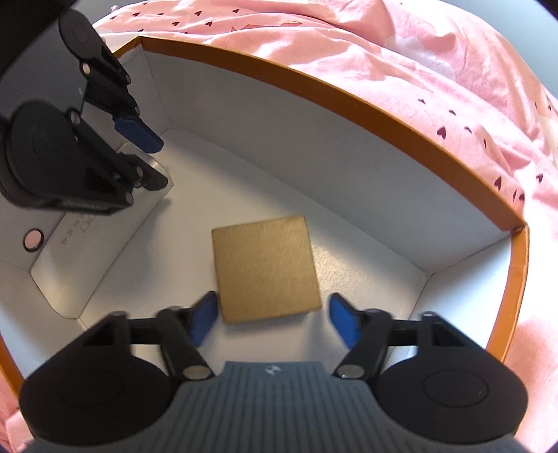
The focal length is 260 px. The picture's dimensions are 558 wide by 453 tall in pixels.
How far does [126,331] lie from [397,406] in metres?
0.076

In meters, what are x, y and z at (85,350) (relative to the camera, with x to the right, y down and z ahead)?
(-0.053, 0.032, 0.054)

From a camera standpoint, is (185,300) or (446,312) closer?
(446,312)

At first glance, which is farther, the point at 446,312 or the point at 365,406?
the point at 446,312

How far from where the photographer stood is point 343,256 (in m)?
0.203

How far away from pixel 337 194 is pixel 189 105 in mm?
145

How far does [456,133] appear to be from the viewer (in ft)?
0.616

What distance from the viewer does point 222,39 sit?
259mm

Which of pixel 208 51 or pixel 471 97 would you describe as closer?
pixel 208 51

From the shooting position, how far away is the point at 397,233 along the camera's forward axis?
181 mm

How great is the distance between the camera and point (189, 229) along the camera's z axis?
0.686 feet

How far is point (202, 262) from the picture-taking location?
0.656 ft

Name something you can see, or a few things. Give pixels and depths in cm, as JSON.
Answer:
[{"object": "box", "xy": [411, 136], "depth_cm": 11.1}, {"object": "sheet", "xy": [418, 45], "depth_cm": 30.0}]

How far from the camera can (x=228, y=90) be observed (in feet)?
0.527

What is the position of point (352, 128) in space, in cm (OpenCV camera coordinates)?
(4.3, -5.8, 13.1)

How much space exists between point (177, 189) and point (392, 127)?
7.14 inches

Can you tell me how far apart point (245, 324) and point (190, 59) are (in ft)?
0.653

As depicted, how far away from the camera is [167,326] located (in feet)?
0.257
